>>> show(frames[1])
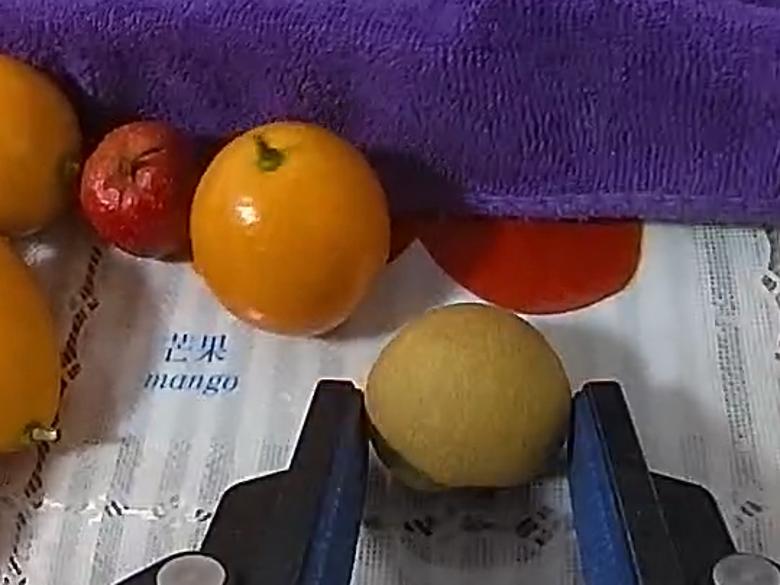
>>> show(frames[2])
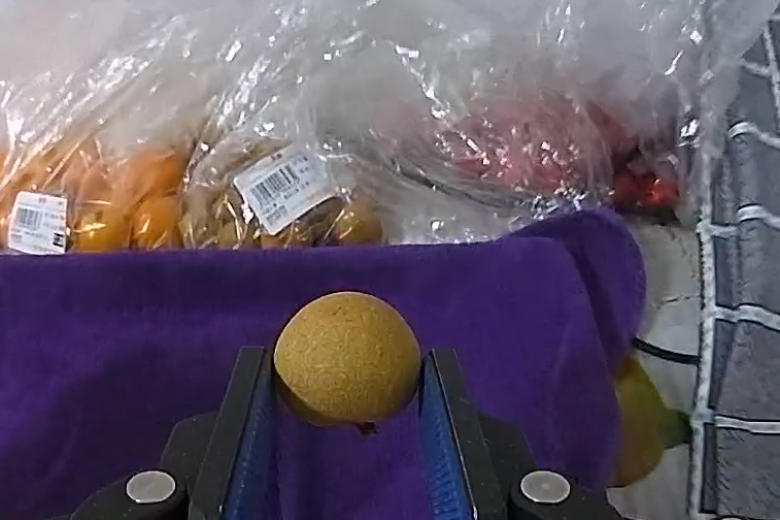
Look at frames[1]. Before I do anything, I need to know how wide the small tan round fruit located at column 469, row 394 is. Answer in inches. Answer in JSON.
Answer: {"value_in": 1.1}
